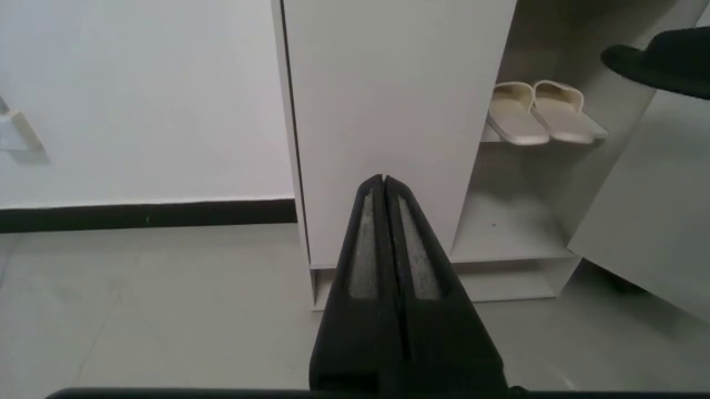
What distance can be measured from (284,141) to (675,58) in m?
0.71

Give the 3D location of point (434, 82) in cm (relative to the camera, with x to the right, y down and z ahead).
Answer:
(10.7, -16.3, 48.1)

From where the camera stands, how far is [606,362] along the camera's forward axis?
747mm

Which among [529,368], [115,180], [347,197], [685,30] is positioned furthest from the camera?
[115,180]

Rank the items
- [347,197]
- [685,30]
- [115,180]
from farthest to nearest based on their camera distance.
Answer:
1. [115,180]
2. [347,197]
3. [685,30]

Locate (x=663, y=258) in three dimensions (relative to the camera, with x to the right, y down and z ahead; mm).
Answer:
(536, 93, 621)

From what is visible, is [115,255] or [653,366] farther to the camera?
[115,255]

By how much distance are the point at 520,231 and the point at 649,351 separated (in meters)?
0.37

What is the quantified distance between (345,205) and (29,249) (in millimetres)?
918

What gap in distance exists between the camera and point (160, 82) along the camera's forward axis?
2.495 feet

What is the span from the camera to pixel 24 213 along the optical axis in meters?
0.95

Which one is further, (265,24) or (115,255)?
(115,255)

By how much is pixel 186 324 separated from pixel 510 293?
741 mm

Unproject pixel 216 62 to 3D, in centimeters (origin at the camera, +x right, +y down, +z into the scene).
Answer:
(-28.3, -29.3, 74.3)

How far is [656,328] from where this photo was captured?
802 millimetres

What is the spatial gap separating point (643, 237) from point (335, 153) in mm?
560

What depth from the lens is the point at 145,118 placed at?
2.653ft

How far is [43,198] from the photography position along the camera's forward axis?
93.0 cm

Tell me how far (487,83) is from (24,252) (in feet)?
3.85

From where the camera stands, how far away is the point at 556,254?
746 millimetres

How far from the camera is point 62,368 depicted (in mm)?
733

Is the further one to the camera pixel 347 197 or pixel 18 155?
pixel 18 155

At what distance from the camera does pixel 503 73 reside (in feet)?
2.61
